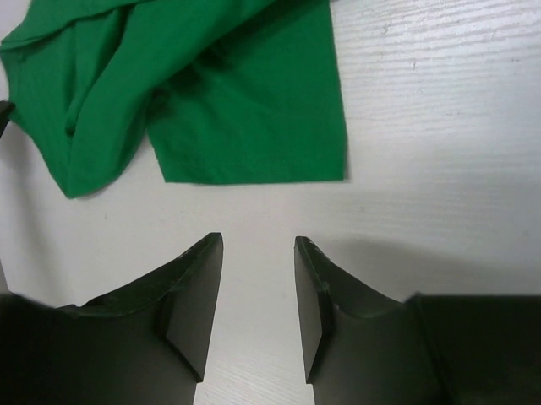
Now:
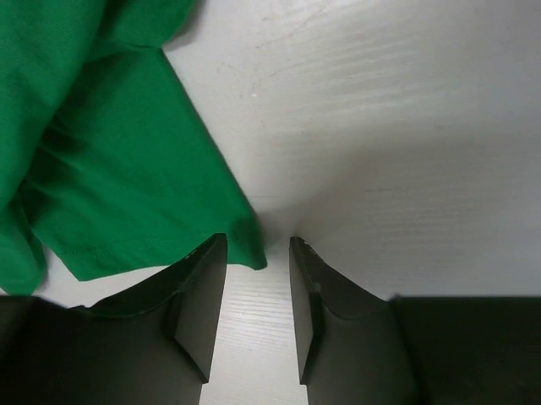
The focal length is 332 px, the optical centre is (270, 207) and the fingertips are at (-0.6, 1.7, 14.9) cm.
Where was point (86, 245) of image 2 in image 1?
[185, 155]
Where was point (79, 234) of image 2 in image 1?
[183, 143]
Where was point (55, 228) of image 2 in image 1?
[166, 133]
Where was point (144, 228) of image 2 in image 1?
[243, 143]
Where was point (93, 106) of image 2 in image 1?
[258, 38]
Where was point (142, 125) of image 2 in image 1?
[287, 52]
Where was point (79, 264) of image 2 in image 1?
[172, 168]
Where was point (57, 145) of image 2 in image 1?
[207, 62]
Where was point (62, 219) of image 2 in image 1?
[175, 126]
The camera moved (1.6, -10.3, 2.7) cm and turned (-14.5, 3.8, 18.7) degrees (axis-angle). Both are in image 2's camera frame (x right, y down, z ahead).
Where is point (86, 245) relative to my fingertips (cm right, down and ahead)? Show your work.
In image 1: (185, 155)
Lens distortion: small
Corrected for the turn = (185, 155) rotated by (14.5, -3.8, -18.7) degrees = (127, 100)
Disparity in y = 100 - 245 = -145 px
Pixels from centre = 100 - 207 = -107 px
Depth = (focal length * move down - pixels from centre * move ahead) / disparity = (332 * (-10.3) - (-107) * 2.7) / (-145) = (-3419.6 - (-288.9)) / (-145) = -3130.7 / (-145) = 21.6 cm
Right of the camera = (x - centre x) * depth / focal length = (86 - 270) * 21.6 / 332 = -12.0 cm
Down from the camera = (y - centre y) * depth / focal length = (245 - 207) * 21.6 / 332 = 2.5 cm
From the fingertips = (right, down, depth) - fingertips = (-12.0, 2.5, 21.6) - (-0.6, 1.7, 14.9) = (-11.4, 0.8, 6.7) cm
Between the fingers? no
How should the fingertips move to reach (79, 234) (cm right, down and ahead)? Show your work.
In image 1: (183, 143)
Lens distortion: small
Corrected for the turn = (183, 143) rotated by (14.5, -3.8, -18.7) degrees = (120, 88)
Disparity in y = 88 - 234 = -146 px
Pixels from centre = 88 - 207 = -119 px
Depth = (focal length * move down - pixels from centre * move ahead) / disparity = (332 * (-10.3) - (-119) * 2.7) / (-146) = (-3419.6 - (-321.3)) / (-146) = -3098.3 / (-146) = 21.2 cm
Right of the camera ~ -12.4 cm
Down from the camera ~ 1.7 cm
From the fingertips = (right, down, depth) - fingertips = (-12.4, 1.7, 21.2) - (-0.6, 1.7, 14.9) = (-11.8, 0.0, 6.3) cm
Between the fingers? no
